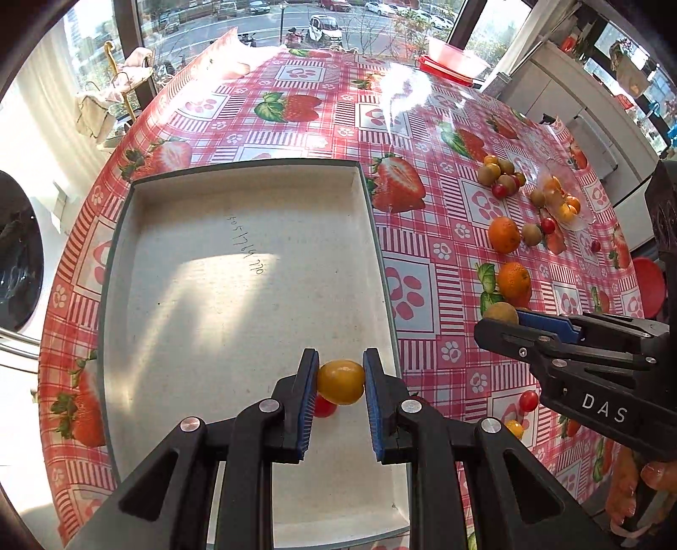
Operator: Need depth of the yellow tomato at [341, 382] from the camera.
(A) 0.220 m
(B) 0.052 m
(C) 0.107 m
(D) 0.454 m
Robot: C
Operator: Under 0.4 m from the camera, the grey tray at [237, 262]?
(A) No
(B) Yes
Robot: B
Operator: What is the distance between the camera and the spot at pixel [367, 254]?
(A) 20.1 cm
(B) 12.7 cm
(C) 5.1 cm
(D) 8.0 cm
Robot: A
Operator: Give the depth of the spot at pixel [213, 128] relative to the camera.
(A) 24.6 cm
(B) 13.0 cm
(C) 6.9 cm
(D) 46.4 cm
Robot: A
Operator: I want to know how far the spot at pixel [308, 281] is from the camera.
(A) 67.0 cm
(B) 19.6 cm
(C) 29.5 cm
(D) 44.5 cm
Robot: B
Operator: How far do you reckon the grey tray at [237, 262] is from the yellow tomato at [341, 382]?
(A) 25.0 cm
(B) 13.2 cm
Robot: B
